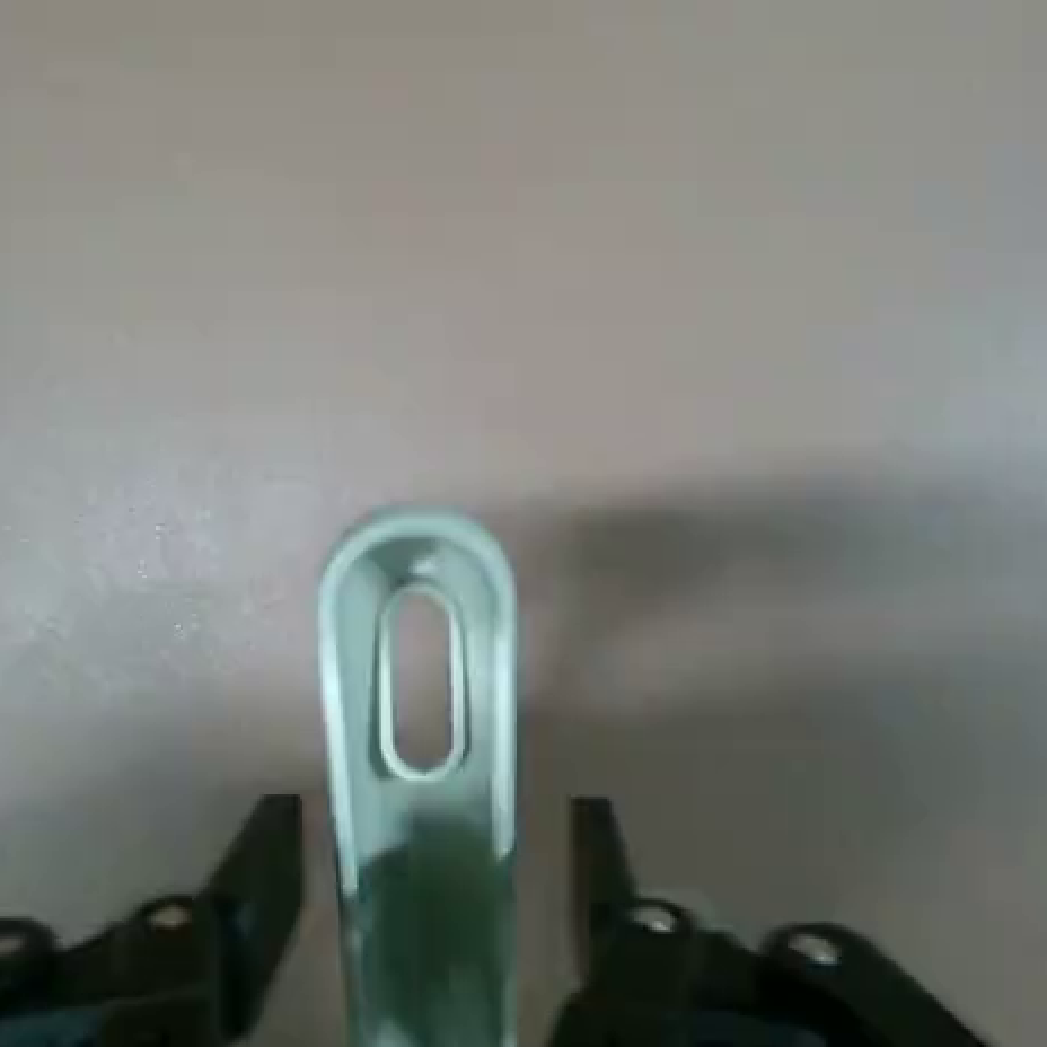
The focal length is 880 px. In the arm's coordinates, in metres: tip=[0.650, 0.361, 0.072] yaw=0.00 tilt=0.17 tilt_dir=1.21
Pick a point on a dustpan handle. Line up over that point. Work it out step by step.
Dustpan handle: pixel (418, 720)
Going straight down, the gripper lands at: (438, 837)
Gap right in the image ≈ -0.006 m
Gap up in the image ≈ 0.010 m
Image right, in the arm's axes = (cos(yaw), sin(yaw)) = (cos(0.00), sin(0.00)) = (1.000, 0.000)
Image up, in the arm's axes = (-sin(yaw), cos(yaw)) = (0.000, 1.000)
Move = gap right × image right + gap up × image up = -0.006 × (1.000, 0.000) + 0.010 × (0.000, 1.000) = (-0.006, 0.010) m
Target = tip + move = (0.650, 0.361) + (-0.006, 0.010) = (0.644, 0.371) m
Distance to move = √((-0.006)² + 0.010²) = 0.012 m
Lined up before moving (within 0.02 m)? 0.012 < 0.02, so yes
